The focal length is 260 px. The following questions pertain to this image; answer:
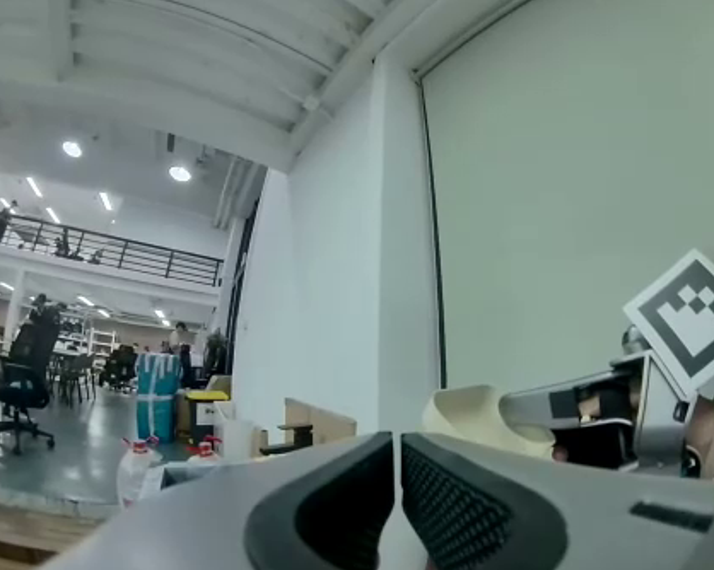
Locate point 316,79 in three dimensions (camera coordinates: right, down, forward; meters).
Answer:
(-0.318, -1.425, 1.563)

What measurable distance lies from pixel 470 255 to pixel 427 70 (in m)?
1.193

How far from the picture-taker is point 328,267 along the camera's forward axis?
108.7 centimetres

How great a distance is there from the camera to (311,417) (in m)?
0.863

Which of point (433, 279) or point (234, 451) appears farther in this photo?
point (234, 451)

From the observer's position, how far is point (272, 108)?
1.789m

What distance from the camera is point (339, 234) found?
1088 millimetres

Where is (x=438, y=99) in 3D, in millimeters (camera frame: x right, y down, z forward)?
(352, -892, 1051)

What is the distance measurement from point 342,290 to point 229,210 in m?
7.329

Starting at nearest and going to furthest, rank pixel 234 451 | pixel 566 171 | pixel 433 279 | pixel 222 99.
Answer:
pixel 566 171, pixel 433 279, pixel 234 451, pixel 222 99

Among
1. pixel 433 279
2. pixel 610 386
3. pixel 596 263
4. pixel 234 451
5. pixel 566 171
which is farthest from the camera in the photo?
pixel 234 451

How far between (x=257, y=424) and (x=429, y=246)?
158.4 cm

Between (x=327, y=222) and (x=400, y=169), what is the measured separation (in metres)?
0.472

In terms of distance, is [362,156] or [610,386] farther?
[362,156]

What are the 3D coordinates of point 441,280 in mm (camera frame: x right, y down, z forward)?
(271, -17, 799)

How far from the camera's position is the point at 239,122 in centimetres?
179.0

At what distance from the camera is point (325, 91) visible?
1.517m

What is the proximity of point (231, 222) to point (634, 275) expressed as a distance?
8375 mm

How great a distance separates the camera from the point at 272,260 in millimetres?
1943

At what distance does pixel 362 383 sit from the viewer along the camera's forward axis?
2.122 feet

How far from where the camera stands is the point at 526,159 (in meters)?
0.637

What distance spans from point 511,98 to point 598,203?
1.833ft

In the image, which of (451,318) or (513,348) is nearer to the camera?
(513,348)
